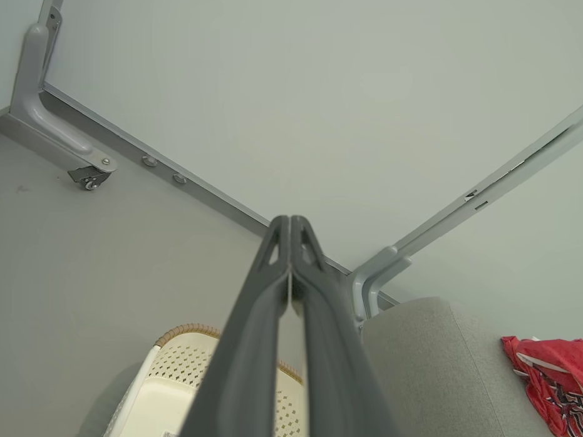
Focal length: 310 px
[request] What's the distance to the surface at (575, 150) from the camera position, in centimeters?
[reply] Maybe 71.3 cm.
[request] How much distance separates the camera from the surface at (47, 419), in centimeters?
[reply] Roughly 38.5 cm.
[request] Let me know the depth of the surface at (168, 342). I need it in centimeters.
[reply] Roughly 39.8 cm.
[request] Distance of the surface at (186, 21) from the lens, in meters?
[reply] Roughly 0.554 m from the viewpoint.
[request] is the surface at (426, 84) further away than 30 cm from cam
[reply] yes
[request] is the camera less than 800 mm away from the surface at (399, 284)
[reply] no
